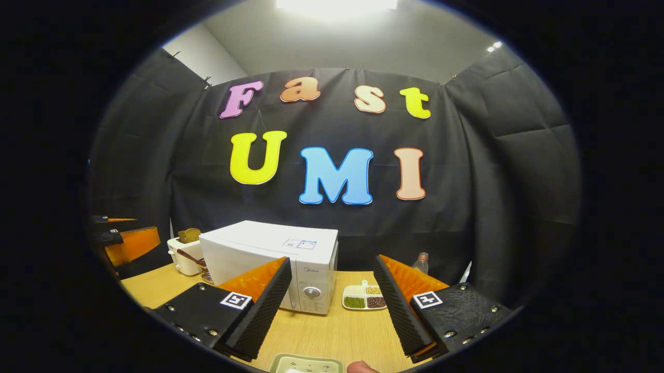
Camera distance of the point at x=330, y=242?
About 45.4 centimetres

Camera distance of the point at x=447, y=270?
About 69.0 centimetres

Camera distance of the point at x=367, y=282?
About 53.3 centimetres

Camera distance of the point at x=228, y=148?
About 82.2 centimetres

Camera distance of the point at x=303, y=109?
About 82.4 centimetres

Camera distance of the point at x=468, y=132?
About 62.6 centimetres

